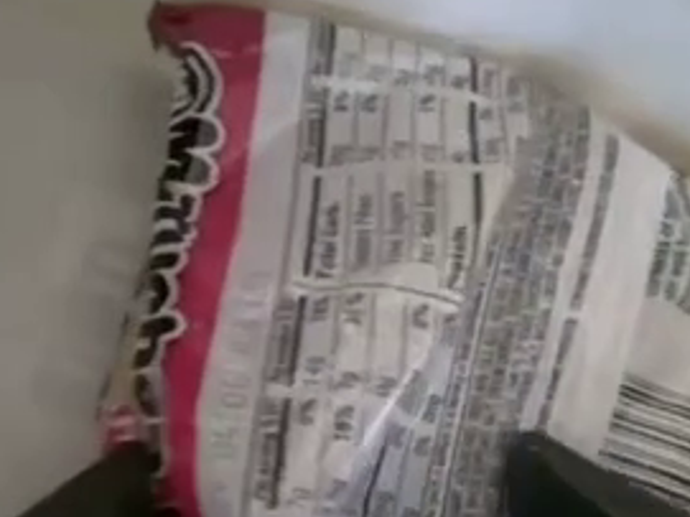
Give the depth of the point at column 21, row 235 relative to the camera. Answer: Relative to the camera, the point at column 21, row 235 sits at a depth of 0.113 meters.
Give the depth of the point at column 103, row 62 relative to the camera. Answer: Relative to the camera, the point at column 103, row 62 sits at a depth of 0.123 meters.
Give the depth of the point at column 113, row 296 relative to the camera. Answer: Relative to the camera, the point at column 113, row 296 sits at a depth of 0.114 meters.
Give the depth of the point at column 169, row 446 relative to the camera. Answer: Relative to the camera, the point at column 169, row 446 sits at a depth of 0.093 meters.
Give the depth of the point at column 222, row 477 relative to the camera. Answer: Relative to the camera, the point at column 222, row 477 sits at a depth of 0.093 meters.
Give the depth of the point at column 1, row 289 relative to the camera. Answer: Relative to the camera, the point at column 1, row 289 sits at a depth of 0.110 meters.
